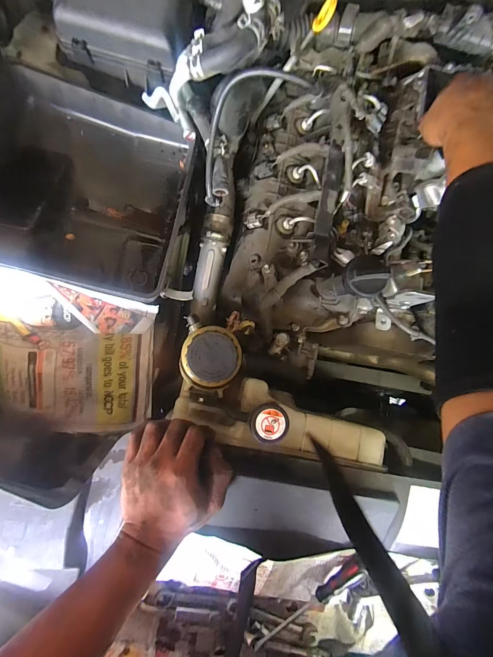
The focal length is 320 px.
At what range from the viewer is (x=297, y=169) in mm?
562

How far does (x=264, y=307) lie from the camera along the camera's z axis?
1.627 feet

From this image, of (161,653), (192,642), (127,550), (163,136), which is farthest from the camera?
(163,136)

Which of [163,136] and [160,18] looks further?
[163,136]

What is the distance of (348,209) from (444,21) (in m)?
0.361

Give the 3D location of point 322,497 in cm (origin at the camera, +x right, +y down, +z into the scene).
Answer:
(10.6, 23.7, 44.7)

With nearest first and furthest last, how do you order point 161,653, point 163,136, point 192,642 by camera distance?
point 161,653
point 192,642
point 163,136

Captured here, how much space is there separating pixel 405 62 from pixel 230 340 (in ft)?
2.248

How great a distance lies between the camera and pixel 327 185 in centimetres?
51.2

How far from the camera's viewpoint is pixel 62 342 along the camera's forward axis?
521 millimetres

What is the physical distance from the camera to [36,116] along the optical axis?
54.6 cm

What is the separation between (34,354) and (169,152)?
0.418m

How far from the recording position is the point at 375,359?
26.74 inches

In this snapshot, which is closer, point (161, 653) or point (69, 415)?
point (161, 653)

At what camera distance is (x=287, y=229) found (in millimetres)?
564

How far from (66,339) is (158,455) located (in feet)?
0.920

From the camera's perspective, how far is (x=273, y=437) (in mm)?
393

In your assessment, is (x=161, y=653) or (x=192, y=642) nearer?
(x=161, y=653)

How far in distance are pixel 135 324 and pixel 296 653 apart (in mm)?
558

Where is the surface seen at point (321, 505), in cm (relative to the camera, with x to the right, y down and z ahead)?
(10.4, 24.6, 44.3)

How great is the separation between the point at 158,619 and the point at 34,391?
41.0 centimetres

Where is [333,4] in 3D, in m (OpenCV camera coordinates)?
(0.103, -0.386, 0.381)

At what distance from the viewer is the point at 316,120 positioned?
0.588 m
